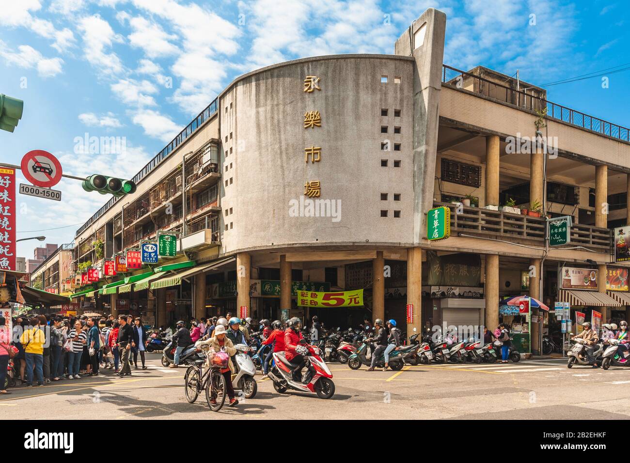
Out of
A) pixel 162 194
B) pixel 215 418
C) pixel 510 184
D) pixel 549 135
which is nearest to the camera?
pixel 215 418

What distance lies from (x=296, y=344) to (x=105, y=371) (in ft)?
35.4

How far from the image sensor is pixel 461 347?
22.8 metres

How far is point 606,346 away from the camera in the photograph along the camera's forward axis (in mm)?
21156

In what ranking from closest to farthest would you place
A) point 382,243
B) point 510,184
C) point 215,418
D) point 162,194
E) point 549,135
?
point 215,418, point 382,243, point 549,135, point 510,184, point 162,194

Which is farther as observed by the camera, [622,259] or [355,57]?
[622,259]

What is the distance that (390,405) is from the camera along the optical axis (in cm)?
1118

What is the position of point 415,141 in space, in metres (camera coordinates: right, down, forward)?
(5.07, -4.58, 26.75)

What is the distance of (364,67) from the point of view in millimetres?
27078

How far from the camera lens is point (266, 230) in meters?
28.1

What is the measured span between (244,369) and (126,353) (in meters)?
8.29

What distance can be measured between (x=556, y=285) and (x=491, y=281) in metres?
11.5

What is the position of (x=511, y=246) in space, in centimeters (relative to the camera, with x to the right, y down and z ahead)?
(1082, 84, 2908)

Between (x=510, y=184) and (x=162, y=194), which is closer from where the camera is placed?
(x=510, y=184)

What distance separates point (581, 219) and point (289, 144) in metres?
25.1

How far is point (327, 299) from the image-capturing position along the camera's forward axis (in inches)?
1177

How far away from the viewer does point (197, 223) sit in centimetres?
3659

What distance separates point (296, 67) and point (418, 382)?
723 inches

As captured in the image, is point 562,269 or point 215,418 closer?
point 215,418

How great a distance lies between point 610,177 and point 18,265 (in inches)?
1621

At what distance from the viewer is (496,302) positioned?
28016 mm

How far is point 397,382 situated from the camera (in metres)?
15.5

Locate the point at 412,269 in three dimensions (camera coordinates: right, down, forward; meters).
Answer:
(4.88, 1.88, 26.41)
